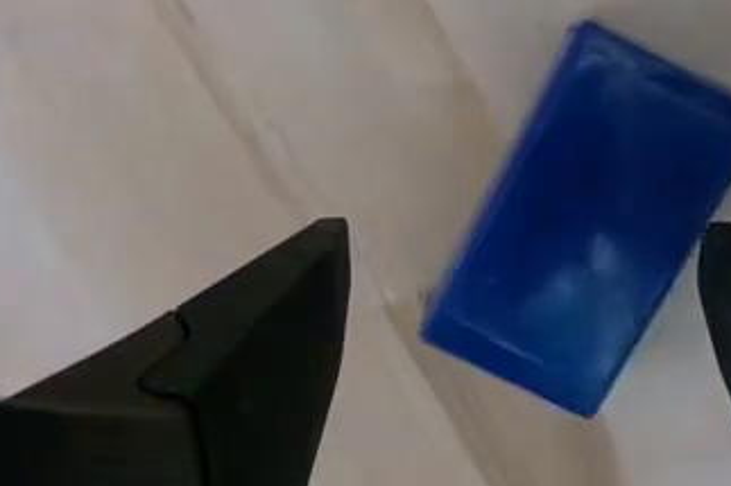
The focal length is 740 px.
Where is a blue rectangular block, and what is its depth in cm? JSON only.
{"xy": [591, 215], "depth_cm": 12.5}
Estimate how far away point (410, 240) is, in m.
0.144
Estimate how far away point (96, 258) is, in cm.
14.8
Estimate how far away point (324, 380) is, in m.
0.094
